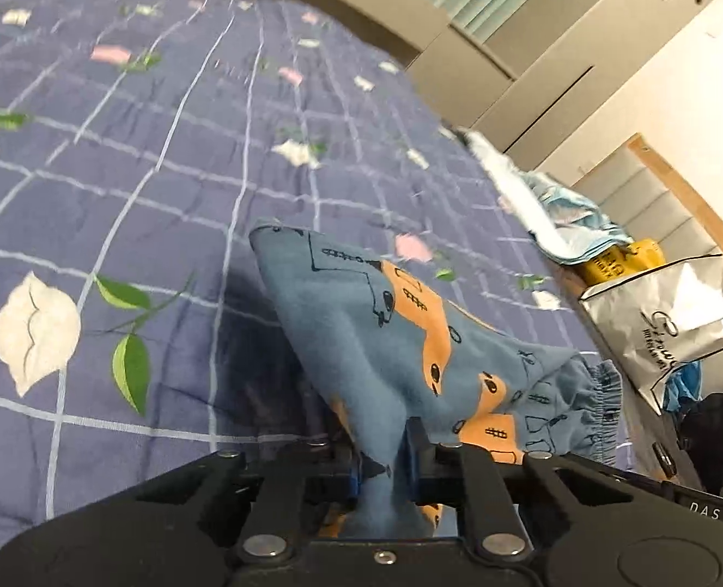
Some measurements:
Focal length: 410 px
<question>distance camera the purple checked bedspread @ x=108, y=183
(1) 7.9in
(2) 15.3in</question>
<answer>1</answer>
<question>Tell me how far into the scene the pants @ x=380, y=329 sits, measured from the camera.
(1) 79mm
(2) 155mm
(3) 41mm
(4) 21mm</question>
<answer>2</answer>
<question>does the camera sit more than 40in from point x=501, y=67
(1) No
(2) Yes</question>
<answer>2</answer>
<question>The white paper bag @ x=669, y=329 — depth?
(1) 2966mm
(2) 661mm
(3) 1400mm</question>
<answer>2</answer>
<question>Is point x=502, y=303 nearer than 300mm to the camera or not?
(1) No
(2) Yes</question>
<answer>1</answer>
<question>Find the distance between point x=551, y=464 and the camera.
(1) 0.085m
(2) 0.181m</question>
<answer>1</answer>
